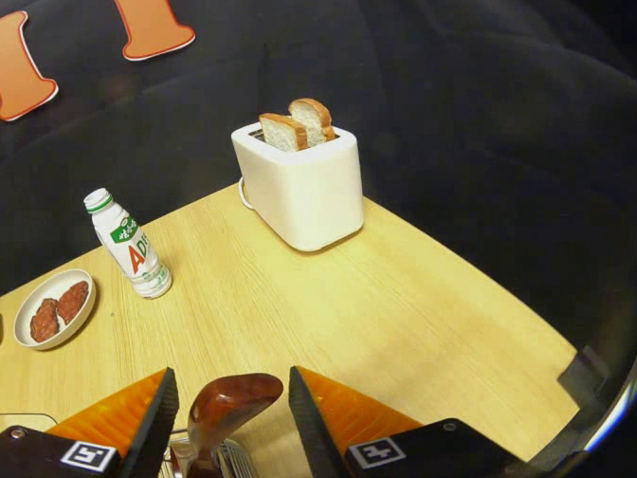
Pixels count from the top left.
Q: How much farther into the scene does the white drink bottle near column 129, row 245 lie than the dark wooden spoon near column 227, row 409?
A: 24.3 cm.
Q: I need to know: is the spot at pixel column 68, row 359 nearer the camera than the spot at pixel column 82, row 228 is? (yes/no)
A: Yes.
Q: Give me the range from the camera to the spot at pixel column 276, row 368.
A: 28.7 cm.
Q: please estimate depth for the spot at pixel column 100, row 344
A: 31.6 cm.
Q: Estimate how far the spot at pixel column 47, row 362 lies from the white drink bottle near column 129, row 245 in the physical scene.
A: 26.4 cm.
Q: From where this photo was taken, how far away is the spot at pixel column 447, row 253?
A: 39.3 cm.
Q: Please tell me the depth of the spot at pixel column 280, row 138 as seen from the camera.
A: 36.9 cm.
